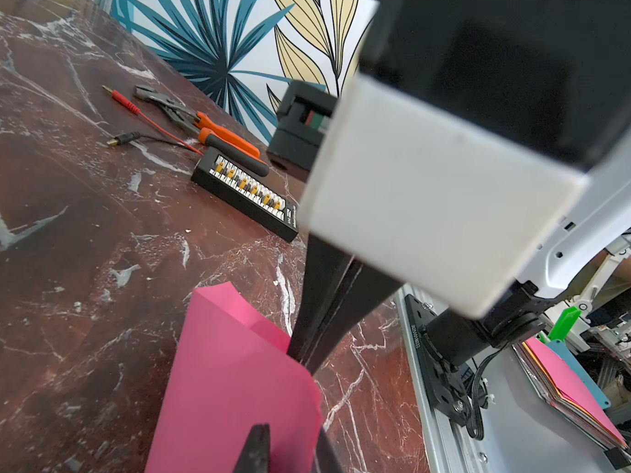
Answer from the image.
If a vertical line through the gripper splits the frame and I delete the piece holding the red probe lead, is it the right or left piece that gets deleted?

Left.

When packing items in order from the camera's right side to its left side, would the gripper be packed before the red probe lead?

Yes.

